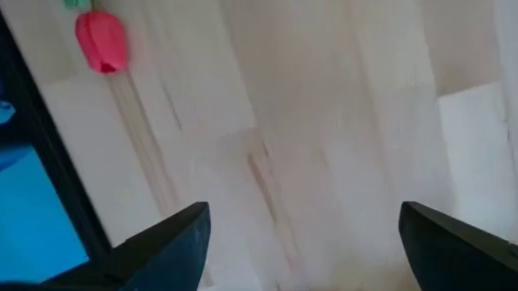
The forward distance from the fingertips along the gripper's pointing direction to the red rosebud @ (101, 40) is 6.8 in.
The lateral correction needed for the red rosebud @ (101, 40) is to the left.
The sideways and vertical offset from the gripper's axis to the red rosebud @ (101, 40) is 5.8 in left and 2.2 in up.
